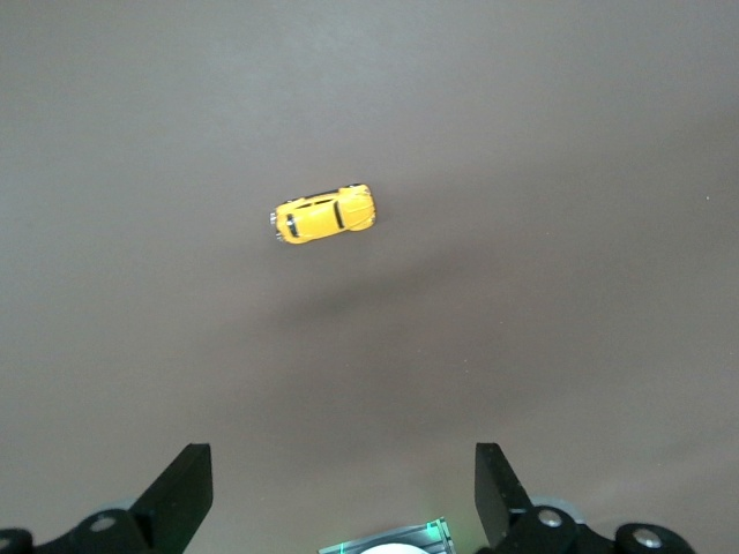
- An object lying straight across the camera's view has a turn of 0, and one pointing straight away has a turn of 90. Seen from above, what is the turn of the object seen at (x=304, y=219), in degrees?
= 14
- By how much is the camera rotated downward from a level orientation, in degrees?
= 71
